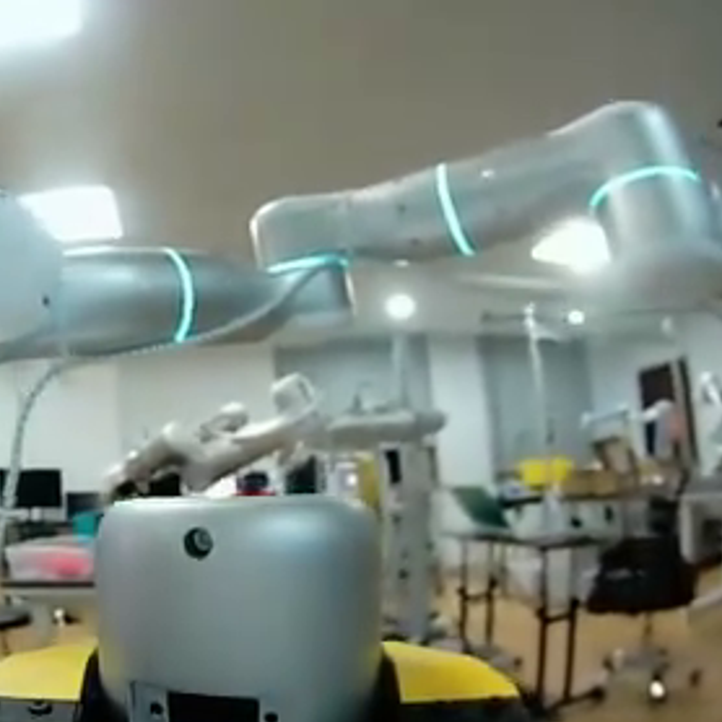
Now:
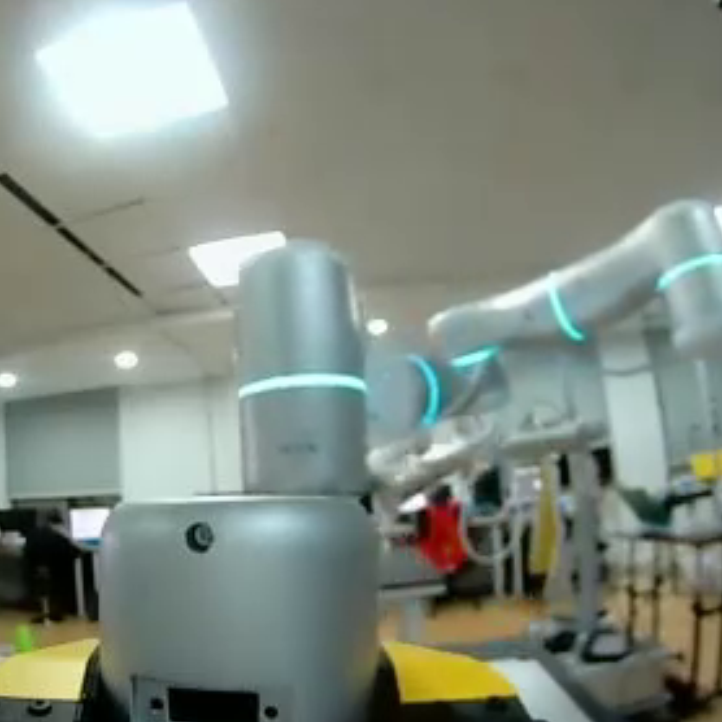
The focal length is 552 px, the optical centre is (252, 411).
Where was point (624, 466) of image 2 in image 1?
[447, 467]
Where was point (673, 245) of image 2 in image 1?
[617, 150]
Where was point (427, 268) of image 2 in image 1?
hidden
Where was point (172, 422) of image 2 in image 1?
out of view
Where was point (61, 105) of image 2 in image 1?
out of view
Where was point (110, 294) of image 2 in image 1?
out of view
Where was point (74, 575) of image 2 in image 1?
out of view
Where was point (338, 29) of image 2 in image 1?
out of view
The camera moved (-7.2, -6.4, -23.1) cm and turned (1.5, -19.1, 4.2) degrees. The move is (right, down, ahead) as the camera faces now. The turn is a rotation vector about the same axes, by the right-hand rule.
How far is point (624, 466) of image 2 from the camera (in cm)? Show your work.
Same point in image 1: (447, 467)
Lens distortion: too large to triangulate
Depth by eye ≈ 426.9 cm
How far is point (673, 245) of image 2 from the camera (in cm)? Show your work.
Same point in image 1: (617, 150)
Lens distortion: too large to triangulate
Depth by eye ≈ 47.9 cm
